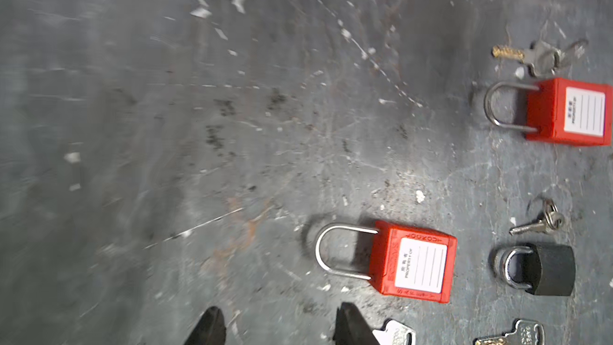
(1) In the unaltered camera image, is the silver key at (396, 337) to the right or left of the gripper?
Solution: right
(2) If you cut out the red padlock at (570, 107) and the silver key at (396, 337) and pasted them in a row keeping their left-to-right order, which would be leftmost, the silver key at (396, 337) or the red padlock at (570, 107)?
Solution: the silver key
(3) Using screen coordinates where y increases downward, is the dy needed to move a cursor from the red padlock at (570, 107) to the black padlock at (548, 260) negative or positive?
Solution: positive
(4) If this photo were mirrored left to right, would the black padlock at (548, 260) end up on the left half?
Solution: yes
